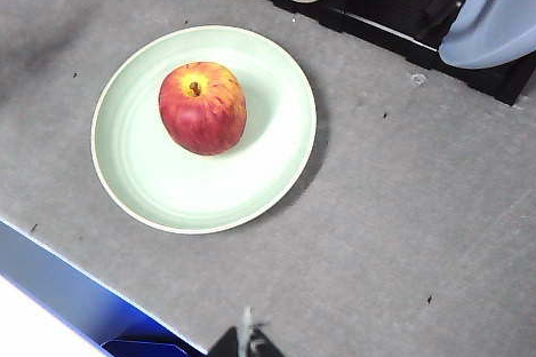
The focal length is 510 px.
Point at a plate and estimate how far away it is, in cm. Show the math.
Pixel: (258, 163)
Edges: (92, 129), (316, 129)
Size in the image = 316 - 92 = 224 px
True size: about 19.9 cm
Depth = focal length * true size / size in the image = 510 * 19.9 / 224 = 45.3 cm
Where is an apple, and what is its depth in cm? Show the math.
Pixel: (202, 109)
Edges: (202, 62), (202, 155)
Size in the image = 155 - 62 = 93 px
True size: about 7.3 cm
Depth = focal length * true size / size in the image = 510 * 7.3 / 93 = 40.0 cm
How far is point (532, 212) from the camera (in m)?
0.413
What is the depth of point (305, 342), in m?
0.410
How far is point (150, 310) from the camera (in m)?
0.433
